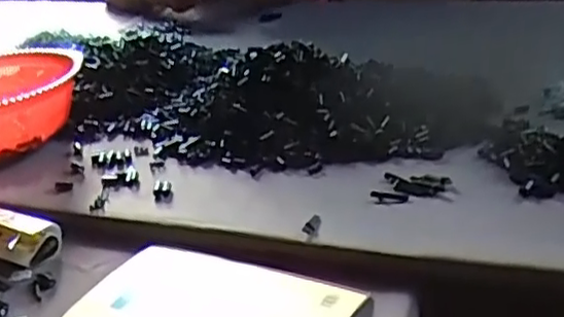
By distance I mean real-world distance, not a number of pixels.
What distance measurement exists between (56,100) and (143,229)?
253 millimetres

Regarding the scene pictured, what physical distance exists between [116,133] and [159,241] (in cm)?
28.0

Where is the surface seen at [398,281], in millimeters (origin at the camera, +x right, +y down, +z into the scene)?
(99, 105, 604)

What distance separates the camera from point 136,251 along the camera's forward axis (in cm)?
65.3

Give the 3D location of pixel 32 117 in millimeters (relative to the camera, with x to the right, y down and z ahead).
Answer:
(-306, -50, 828)

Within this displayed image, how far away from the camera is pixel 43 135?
84.5cm

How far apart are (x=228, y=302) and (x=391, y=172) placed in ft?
0.821

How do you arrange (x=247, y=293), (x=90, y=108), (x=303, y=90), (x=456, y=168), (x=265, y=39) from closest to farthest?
(x=247, y=293), (x=456, y=168), (x=303, y=90), (x=90, y=108), (x=265, y=39)

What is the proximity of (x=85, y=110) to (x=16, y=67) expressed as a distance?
0.438 feet

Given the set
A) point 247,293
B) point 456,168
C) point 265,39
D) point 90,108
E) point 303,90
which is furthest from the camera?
point 265,39

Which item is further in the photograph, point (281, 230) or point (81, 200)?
point (81, 200)

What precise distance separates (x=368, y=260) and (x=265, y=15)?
864mm

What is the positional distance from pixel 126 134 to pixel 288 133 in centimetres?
22.9

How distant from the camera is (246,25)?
139.3cm

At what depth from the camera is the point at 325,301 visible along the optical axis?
55.0 centimetres

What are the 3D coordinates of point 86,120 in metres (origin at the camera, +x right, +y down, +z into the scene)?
(-0.260, -0.050, 0.907)

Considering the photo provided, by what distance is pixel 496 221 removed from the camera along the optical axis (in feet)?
2.107

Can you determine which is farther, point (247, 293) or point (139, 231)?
point (139, 231)

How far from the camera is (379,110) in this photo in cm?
91.4

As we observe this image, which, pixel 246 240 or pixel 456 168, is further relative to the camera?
pixel 456 168

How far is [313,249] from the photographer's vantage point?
61.9cm

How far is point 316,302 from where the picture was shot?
0.548 meters

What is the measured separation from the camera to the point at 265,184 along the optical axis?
2.405ft
